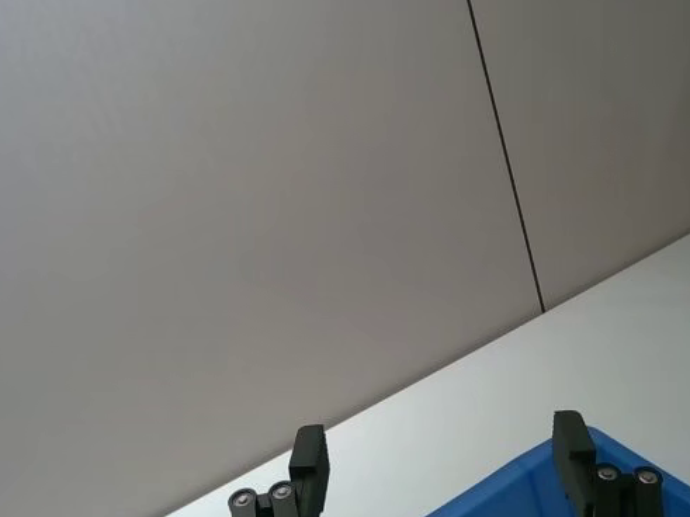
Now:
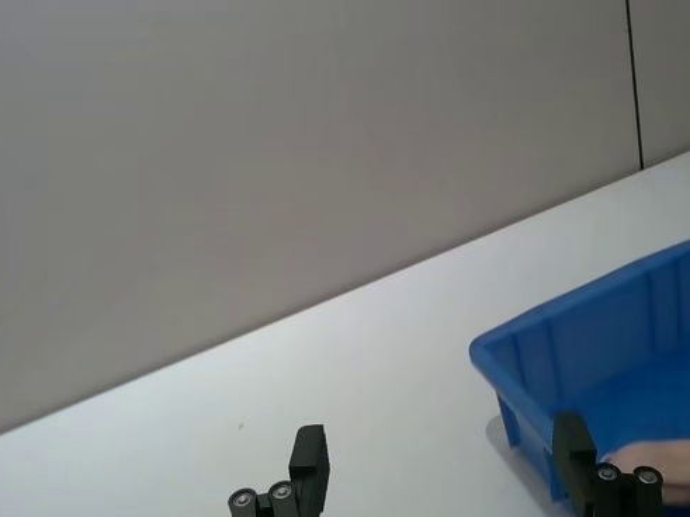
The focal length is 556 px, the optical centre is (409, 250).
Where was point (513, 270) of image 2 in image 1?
[415, 442]
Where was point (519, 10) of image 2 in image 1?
[404, 177]
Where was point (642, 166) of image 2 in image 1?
[544, 308]
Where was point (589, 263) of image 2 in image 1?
[490, 430]
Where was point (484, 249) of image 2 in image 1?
[387, 415]
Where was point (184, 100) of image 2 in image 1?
[52, 297]
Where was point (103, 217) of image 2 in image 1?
out of view
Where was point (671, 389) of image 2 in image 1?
out of view
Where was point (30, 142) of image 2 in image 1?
out of view
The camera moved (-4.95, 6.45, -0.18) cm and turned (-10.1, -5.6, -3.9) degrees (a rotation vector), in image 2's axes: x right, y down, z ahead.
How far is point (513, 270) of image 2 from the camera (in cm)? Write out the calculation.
Same point in image 1: (415, 442)
Lens distortion: small
Corrected for the turn = (415, 442) rotated by (10.1, 5.6, 3.9) degrees = (459, 340)
Shift in y = 340 − 270 = 70 px
Pixels from centre = 340 − 250 = 90 px
Depth = (focal length × move down − pixels from centre × move ahead) ÷ shift = (556 × 6.45 − 90 × (-0.18)) ÷ 70 = (3586.2 − (-16.2)) ÷ 70 = 3602.4 ÷ 70 = 51.5 cm
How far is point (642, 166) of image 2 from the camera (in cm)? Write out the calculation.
Same point in image 1: (544, 308)
Lens distortion: small
Corrected for the turn = (544, 308) rotated by (10.1, 5.6, 3.9) degrees = (601, 221)
Shift in y = 221 − 166 = 55 px
Pixels from centre = 221 − 250 = -29 px
Depth = (focal length × move down − pixels from centre × move ahead) ÷ shift = (556 × 6.45 − (-29) × (-0.18)) ÷ 55 = (3586.2 − 5.22) ÷ 55 = 3580.98 ÷ 55 = 65.1 cm
